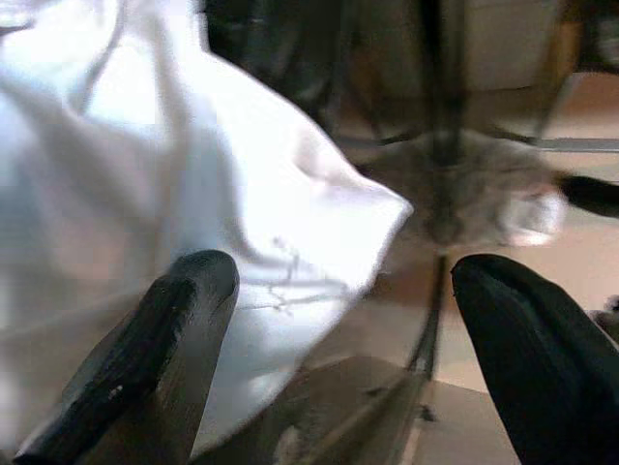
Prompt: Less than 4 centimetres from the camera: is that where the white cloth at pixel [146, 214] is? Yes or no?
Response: No

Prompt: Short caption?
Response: Gripper fingers near white fabric

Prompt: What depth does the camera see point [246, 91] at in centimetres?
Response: The camera sees point [246, 91] at a depth of 11.0 centimetres.

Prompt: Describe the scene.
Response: A large piece of white fabric with folds and a few thin dark marks fills the left side of a blurry, sideways-looking view. Two black gripper fingers reach in from the bottom. Behind them are dark thin poles or legs, a fuzzy brownish and white shape, and a pale tan surface that looks like a floor.

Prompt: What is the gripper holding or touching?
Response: Nothing is clearly held between the fingers, though the left one overlaps the white fabric and may be touching it.

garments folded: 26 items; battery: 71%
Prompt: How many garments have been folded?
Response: 26 items

